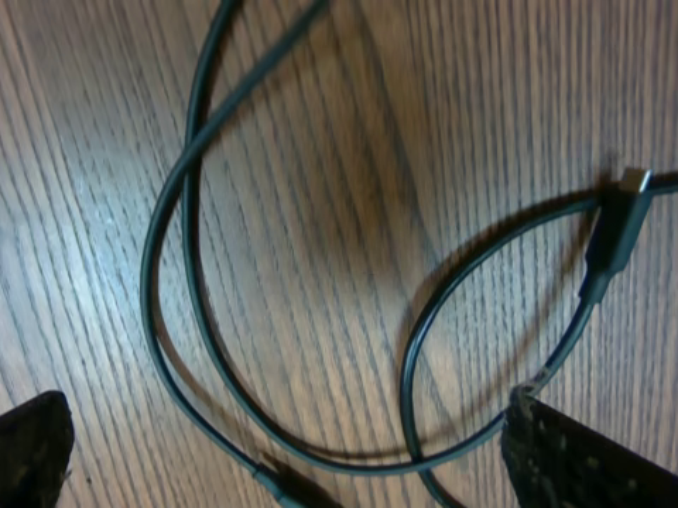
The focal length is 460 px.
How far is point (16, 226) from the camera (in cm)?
17.0
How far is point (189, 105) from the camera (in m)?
0.149
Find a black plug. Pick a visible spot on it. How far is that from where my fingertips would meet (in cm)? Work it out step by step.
Where the fingertips would meet: pixel (285, 417), depth ≈ 9.5 cm
Black plug: pixel (629, 196), depth ≈ 13.5 cm
Forward = object depth - fingertip depth = 13.5 - 9.5 = 4.0 cm
Right of the fingertips ≈ 10.2 cm
Down from the fingertips ≈ -5.1 cm
Straight-line distance = √(forward² + right² + down²) = √(4.0² + 10.2² + (-5.1)²) = 12.1 cm
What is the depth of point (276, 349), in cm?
17.2
